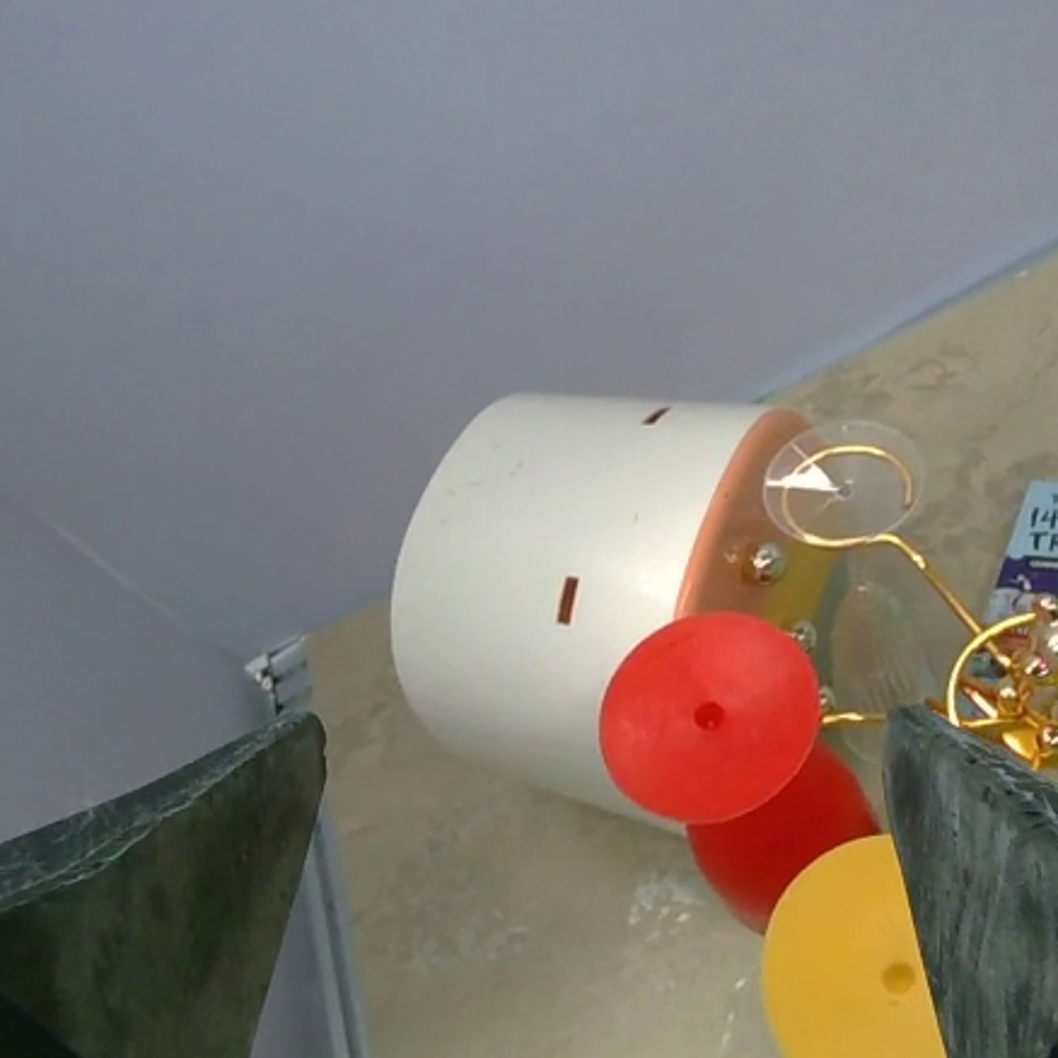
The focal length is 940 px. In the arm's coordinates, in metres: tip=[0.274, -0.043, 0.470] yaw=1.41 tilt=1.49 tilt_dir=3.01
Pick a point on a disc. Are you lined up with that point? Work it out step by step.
Disc: at (713, 711)
Where the gripper would land if lowered straight down: (770, 961)
Error right in the picture ≈ -0.013 m
Error up in the picture ≈ 0.083 m
Picture right, in the arm's axes = (cos(yaw), sin(yaw)) = (cos(1.41), sin(1.41)) = (0.160, 0.987)
Picture up, in the arm's axes = (-sin(yaw), cos(yaw)) = (-0.987, 0.160)
Move = error right × picture right + error up × picture up = -0.013 × (0.160, 0.987) + 0.083 × (-0.987, 0.160) = (-0.084, 0.000) m
New position = tip + move = (0.274, -0.043) + (-0.084, 0.000) = (0.190, -0.043) m
Length of the move = √((-0.084)² + 0.000²) = 0.084 m
Lined up (within 0.02 m)? 0.084 ≥ 0.02, so no
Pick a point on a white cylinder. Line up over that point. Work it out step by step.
White cylinder: at (551, 542)
Where the gripper would land if lowered straight down: (770, 961)
Error right in the picture ≈ -0.099 m
Error up in the picture ≈ 0.213 m
Picture right, in the arm's axes = (cos(yaw), sin(yaw)) = (cos(1.41), sin(1.41)) = (0.160, 0.987)
Picture up, in the arm's axes = (-sin(yaw), cos(yaw)) = (-0.987, 0.160)
Move = error right × picture right + error up × picture up = -0.099 × (0.160, 0.987) + 0.213 × (-0.987, 0.160) = (-0.226, -0.064) m
New position = tip + move = (0.274, -0.043) + (-0.226, -0.064) = (0.048, -0.107) m
Length of the move = √((-0.226)² + (-0.064)²) = 0.235 m
Lined up to begin with (within 0.02 m)? 0.235 ≥ 0.02, so no
